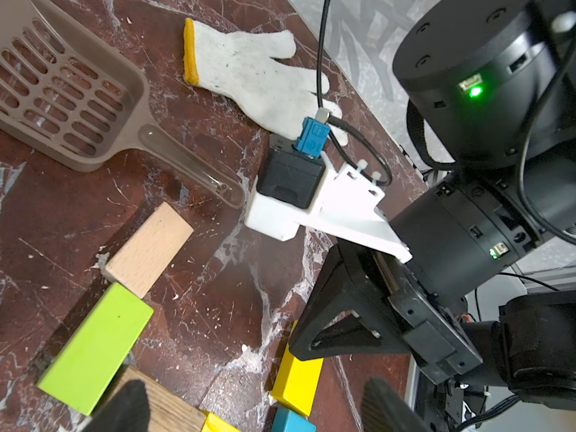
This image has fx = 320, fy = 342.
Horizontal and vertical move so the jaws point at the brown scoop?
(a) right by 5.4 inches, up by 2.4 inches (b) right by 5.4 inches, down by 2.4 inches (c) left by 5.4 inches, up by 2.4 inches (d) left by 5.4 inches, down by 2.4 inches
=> (c)
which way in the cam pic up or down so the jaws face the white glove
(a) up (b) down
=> (a)
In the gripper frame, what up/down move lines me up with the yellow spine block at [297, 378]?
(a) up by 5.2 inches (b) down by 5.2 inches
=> (b)
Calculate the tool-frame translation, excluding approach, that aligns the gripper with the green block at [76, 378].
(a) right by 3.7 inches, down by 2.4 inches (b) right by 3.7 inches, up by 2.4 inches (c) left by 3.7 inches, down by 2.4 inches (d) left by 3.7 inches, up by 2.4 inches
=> (c)
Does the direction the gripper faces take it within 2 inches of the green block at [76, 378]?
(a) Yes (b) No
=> (b)
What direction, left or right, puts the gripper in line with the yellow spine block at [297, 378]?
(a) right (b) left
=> (a)
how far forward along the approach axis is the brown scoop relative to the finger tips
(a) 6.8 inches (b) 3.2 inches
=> (a)
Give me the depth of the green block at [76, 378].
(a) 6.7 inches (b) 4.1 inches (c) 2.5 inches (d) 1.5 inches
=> (a)
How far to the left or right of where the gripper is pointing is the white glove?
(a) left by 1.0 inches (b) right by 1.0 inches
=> (a)
